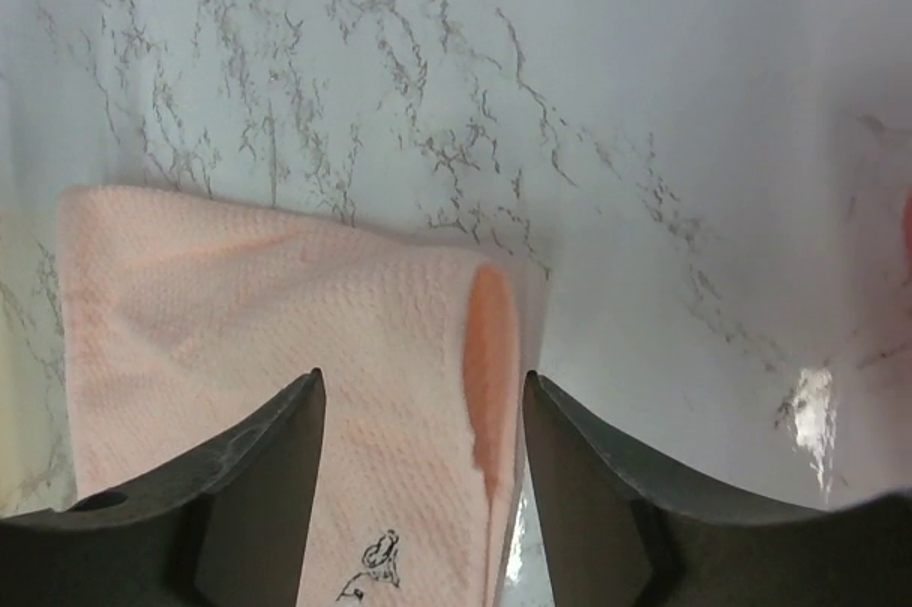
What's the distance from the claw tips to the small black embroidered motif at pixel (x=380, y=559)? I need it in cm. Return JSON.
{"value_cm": 14.1}
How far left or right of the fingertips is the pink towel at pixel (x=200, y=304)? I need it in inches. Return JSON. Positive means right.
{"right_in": -4.3}
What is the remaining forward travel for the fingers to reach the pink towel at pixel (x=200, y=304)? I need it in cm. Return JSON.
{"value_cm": 10.6}
